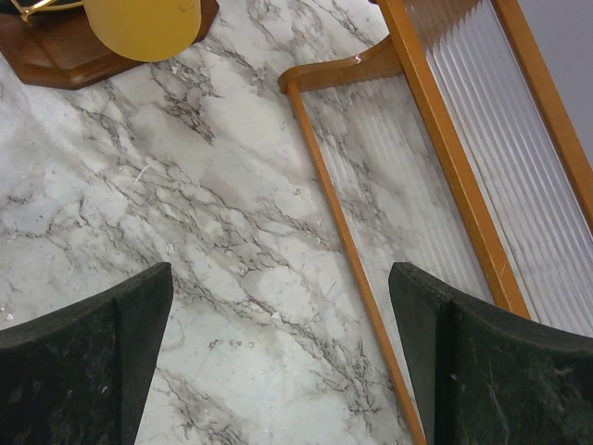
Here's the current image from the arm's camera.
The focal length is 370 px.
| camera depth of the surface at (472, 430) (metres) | 0.084 |
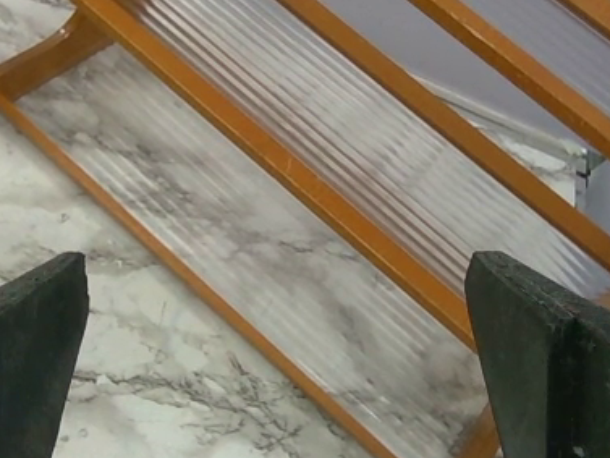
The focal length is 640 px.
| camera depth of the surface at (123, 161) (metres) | 0.545 |
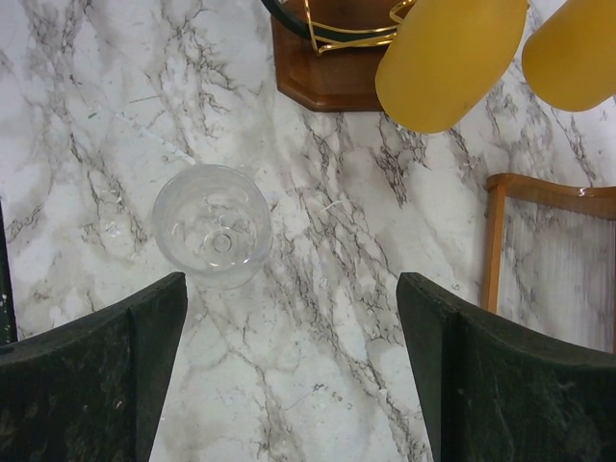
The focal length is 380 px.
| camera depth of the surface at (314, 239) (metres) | 0.384 |
